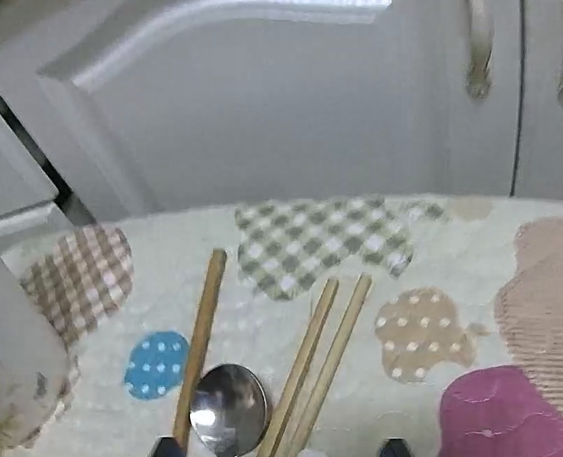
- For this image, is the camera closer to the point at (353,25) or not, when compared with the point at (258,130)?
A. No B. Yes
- B. Yes
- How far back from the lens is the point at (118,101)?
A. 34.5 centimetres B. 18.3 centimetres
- A. 34.5 centimetres
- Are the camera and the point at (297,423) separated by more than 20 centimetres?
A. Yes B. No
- B. No
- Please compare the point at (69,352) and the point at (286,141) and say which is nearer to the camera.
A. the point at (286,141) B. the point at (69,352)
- B. the point at (69,352)
